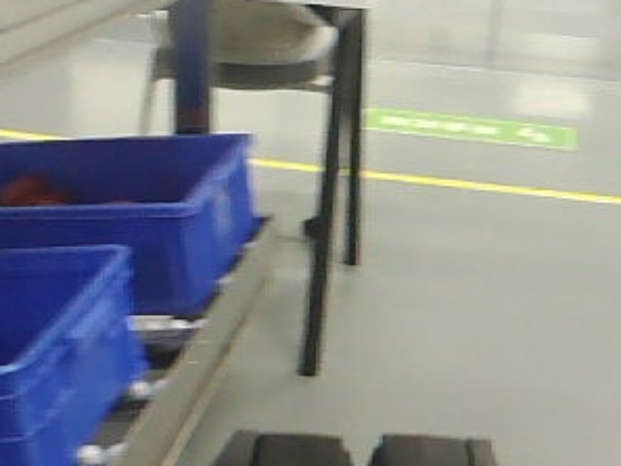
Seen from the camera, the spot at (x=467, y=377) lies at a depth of 2.1 meters.
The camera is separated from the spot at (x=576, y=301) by 2.4 meters.
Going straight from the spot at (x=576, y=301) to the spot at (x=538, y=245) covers 0.3 meters.
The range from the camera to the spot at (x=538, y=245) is 2.8 meters.
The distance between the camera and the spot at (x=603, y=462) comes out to 1.8 meters.
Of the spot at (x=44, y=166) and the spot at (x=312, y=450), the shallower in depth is the spot at (x=312, y=450).
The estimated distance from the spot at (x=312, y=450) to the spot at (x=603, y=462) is 1.8 meters.
